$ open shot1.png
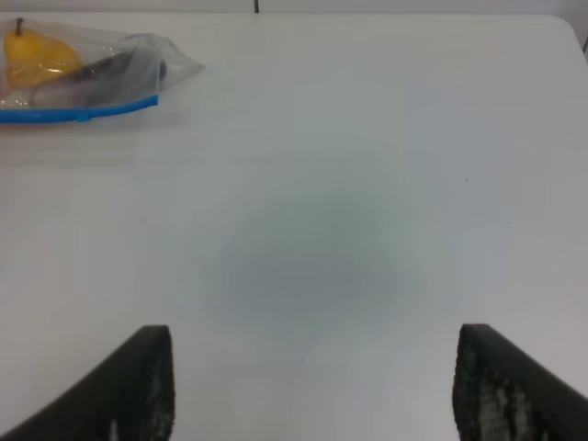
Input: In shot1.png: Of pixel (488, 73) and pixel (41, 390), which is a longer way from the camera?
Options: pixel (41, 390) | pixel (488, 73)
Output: pixel (488, 73)
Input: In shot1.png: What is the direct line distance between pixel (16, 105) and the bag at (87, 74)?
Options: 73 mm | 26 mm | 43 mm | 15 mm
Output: 73 mm
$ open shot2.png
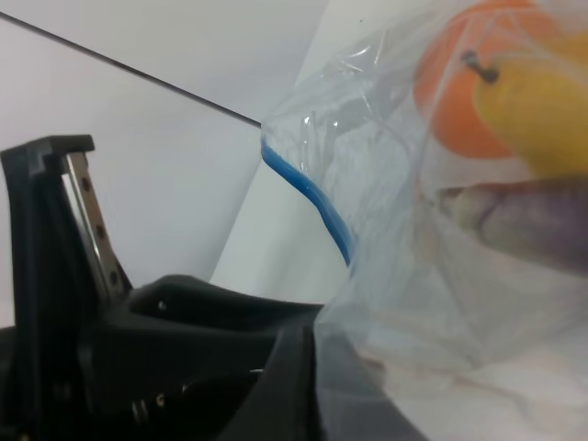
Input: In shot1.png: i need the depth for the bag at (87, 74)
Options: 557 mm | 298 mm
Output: 557 mm
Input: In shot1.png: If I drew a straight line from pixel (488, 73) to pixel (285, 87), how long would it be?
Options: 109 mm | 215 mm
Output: 215 mm
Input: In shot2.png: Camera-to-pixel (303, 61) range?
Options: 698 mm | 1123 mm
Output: 698 mm
